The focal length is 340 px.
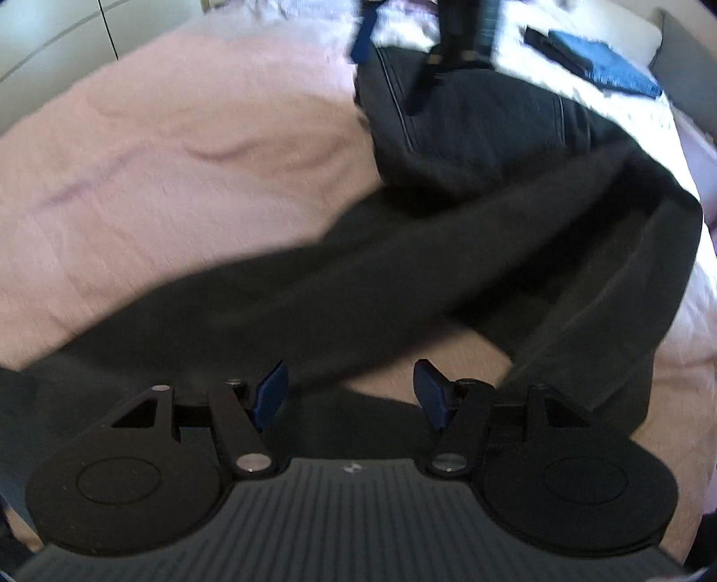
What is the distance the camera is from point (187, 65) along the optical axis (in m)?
0.46

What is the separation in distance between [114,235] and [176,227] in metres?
0.07

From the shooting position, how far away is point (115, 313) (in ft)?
0.68

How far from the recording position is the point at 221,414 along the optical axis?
0.08 metres

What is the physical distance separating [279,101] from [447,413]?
1.225 ft

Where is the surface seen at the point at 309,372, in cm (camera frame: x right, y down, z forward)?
(-2.6, 4.6, 19.2)

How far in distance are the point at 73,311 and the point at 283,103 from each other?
30.5 centimetres

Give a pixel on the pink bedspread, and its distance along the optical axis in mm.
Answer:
[179,156], 293 mm

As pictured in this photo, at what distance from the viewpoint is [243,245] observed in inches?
9.25

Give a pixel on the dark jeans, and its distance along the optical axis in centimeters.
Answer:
(403, 278), 20.4 centimeters

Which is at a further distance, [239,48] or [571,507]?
[239,48]

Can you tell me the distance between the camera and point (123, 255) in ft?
0.75

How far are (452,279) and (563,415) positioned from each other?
0.13 metres

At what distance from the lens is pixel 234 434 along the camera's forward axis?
7.1 centimetres

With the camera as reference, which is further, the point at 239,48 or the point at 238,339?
the point at 239,48

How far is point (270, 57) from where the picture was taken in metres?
0.43

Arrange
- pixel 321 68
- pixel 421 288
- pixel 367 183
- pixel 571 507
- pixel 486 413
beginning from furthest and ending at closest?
pixel 321 68 → pixel 367 183 → pixel 421 288 → pixel 486 413 → pixel 571 507

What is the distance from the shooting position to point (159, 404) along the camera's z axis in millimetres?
79

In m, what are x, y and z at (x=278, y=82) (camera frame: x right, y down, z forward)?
(-0.099, -0.275, 0.369)
